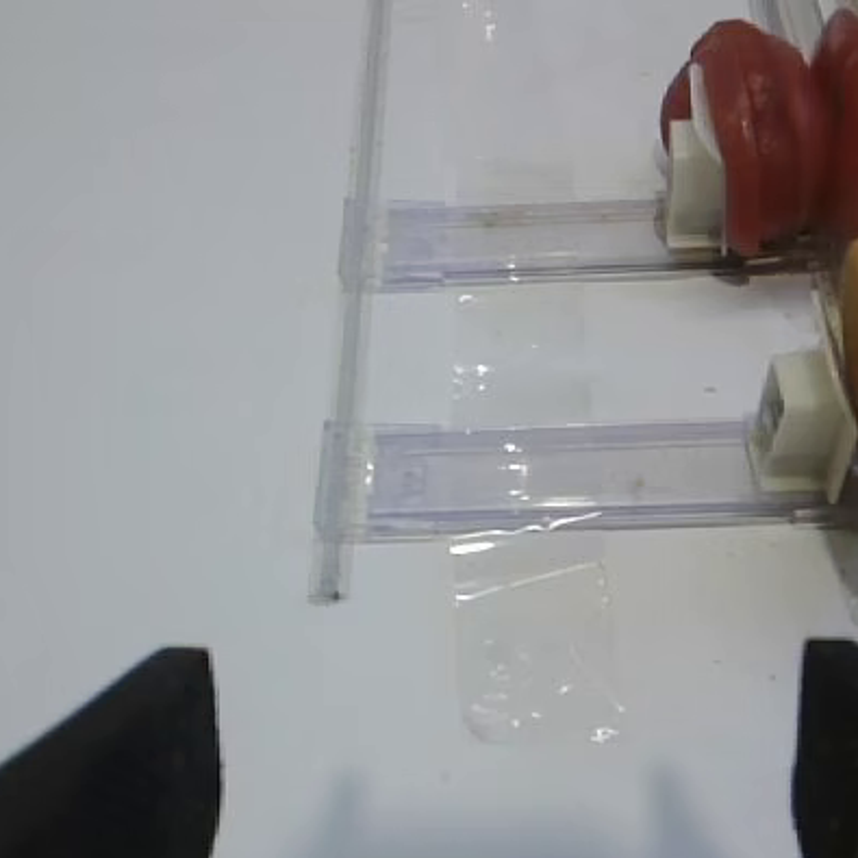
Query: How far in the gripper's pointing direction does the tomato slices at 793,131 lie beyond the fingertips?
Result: 9.4 in
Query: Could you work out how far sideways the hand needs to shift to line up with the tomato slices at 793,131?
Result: right by 3.6 in
